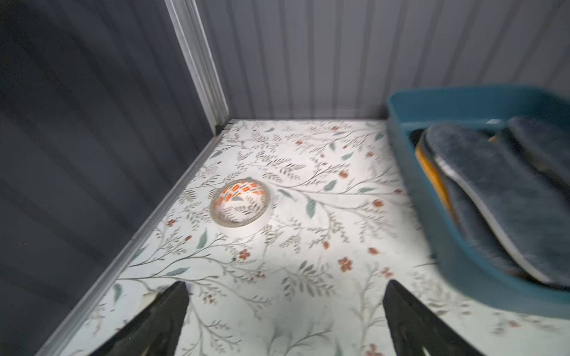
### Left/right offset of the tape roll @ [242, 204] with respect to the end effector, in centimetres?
About 6.7 centimetres left.

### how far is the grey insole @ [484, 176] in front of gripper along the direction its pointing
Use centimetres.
14.6 centimetres ahead.

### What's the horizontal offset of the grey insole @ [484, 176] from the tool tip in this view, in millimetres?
233 millimetres right.

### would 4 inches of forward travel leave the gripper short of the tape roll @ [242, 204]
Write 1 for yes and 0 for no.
1

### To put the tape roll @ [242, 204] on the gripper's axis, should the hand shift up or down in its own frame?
Go down.

